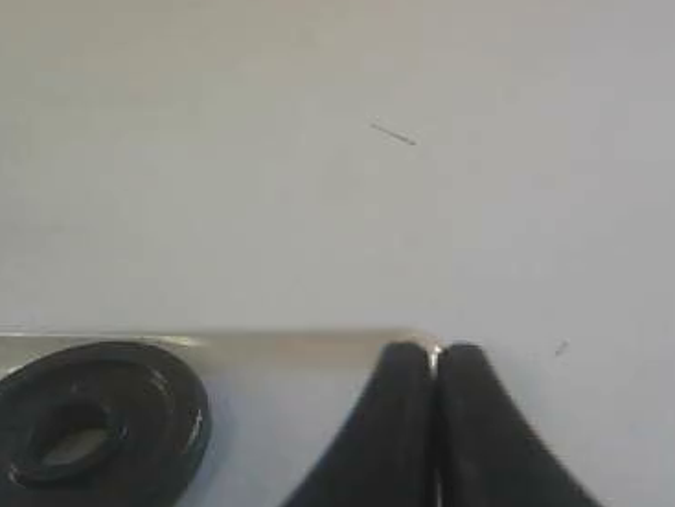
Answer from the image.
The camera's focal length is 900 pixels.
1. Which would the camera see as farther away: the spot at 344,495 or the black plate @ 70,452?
black plate @ 70,452
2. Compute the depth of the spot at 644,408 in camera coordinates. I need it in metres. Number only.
0.322
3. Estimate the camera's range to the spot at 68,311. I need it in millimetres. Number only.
399
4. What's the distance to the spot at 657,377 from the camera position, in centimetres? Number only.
33.2
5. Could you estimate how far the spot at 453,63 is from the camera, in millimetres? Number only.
539
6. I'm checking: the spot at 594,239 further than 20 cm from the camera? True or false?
True
